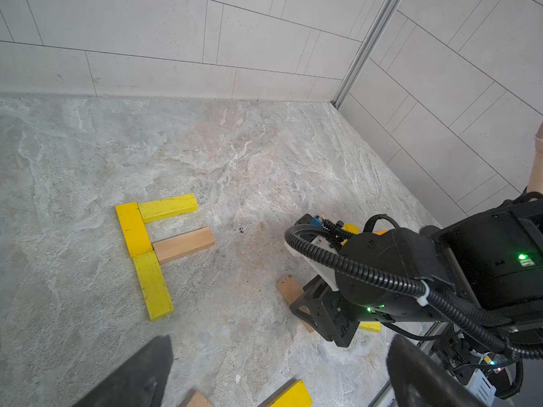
**distance from camera to point (180, 149)?
A: 0.466 meters
B: 0.224 meters**
A

**Is the camera closer to point (469, 144) than to point (499, 219)?
A: No
B: Yes**
A

**How long would a straight line from point (180, 149) to point (499, 219) be?
A: 1.941 meters
B: 0.967 meters
C: 0.481 meters**
C

**Is point (532, 287) more in the foreground than point (441, 391)?
A: No
B: Yes**
A

**What's the additional depth of point (335, 181) compared with point (35, 345)?
A: 0.344 meters
B: 0.161 meters**
A

